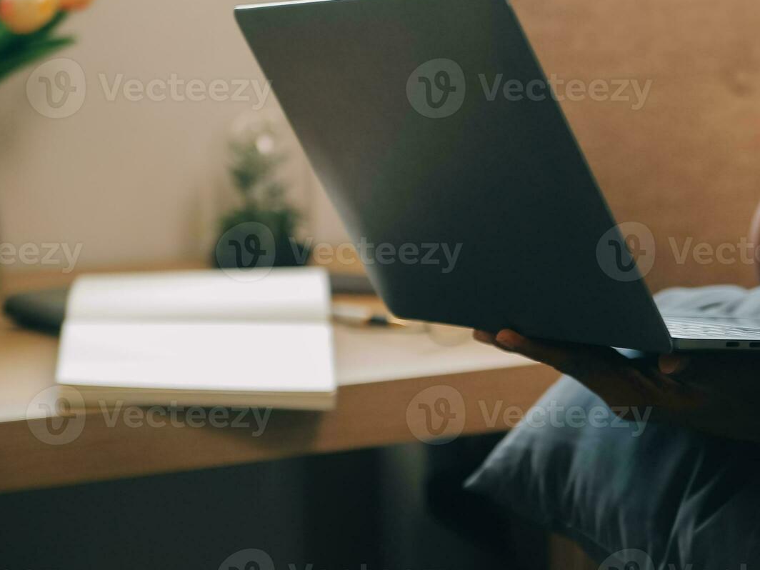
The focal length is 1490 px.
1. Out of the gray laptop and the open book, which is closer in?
the gray laptop
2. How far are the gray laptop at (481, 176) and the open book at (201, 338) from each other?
0.346 meters
